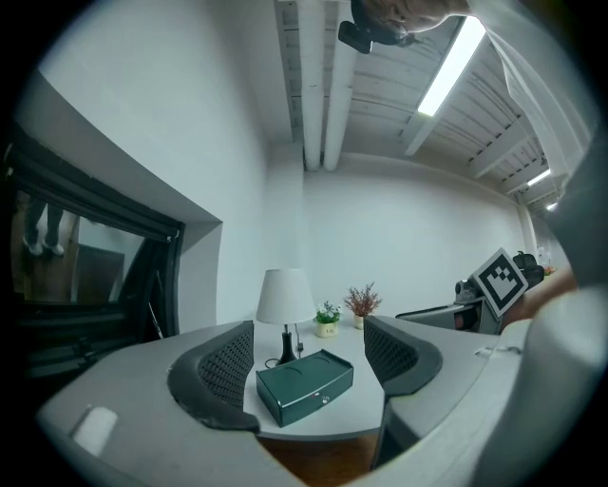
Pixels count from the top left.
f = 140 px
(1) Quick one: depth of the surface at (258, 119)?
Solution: 103.9 centimetres.
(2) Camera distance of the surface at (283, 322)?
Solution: 37.2 centimetres.
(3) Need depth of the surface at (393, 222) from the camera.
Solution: 148.8 centimetres.
